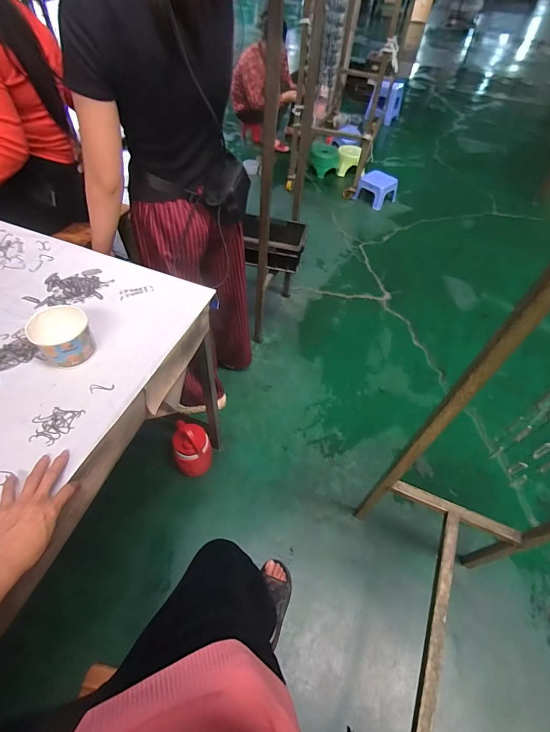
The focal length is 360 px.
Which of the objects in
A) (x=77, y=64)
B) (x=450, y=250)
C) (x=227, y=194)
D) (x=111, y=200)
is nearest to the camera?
(x=77, y=64)

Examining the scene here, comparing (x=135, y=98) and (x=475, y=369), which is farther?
(x=135, y=98)

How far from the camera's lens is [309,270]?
2.06 m

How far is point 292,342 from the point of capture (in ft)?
5.69

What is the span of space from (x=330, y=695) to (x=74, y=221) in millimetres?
1568

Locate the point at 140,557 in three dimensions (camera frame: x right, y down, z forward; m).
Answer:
(-0.422, 0.600, 1.119)

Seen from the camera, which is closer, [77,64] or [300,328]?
[77,64]

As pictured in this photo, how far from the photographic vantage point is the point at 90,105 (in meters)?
0.61

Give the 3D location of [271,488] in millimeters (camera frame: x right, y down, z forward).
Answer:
(-14, 444, 1298)

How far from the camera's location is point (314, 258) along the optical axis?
2.13 metres

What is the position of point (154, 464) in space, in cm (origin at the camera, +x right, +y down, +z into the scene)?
(-41.4, 34.0, 122.8)

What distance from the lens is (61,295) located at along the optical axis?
73.3 centimetres

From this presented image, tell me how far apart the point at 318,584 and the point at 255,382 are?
2.661 feet

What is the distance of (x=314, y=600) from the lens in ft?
3.56

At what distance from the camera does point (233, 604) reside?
529mm

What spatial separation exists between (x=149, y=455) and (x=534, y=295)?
3.777 feet

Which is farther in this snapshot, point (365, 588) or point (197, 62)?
point (365, 588)

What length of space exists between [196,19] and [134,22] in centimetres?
10.6

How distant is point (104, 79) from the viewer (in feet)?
1.98

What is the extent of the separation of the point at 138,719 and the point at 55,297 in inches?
27.21

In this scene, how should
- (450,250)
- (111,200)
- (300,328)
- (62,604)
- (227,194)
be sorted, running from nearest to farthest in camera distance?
(111,200) → (227,194) → (62,604) → (300,328) → (450,250)

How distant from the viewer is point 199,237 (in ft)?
2.97

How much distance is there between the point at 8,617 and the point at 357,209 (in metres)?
2.64
